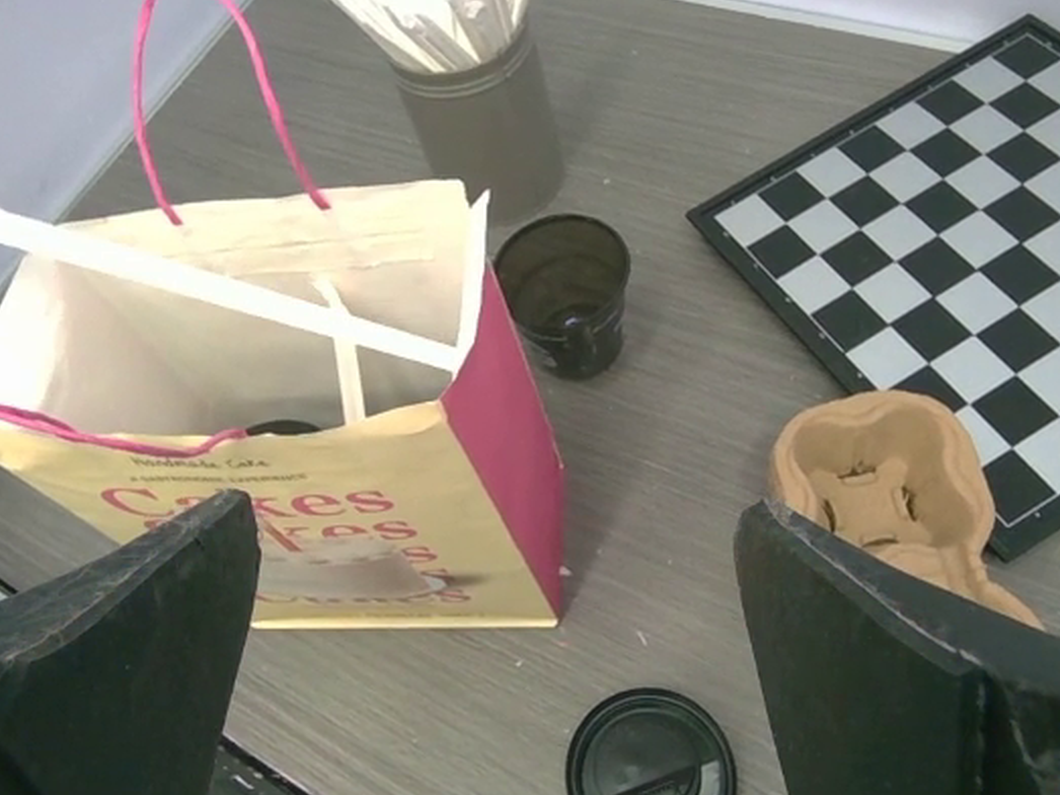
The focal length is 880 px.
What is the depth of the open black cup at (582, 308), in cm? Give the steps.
Real span ≈ 10.8 cm
Opposite edges: (538, 219), (610, 364)
Span in the image = √((610 - 538)² + (364 - 219)²) = 162 px
Depth = focal length × real span / span in the image = 880 × 10.8 / 162 = 58.7 cm
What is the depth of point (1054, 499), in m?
0.500
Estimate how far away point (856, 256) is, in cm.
60.0
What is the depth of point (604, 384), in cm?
61.9
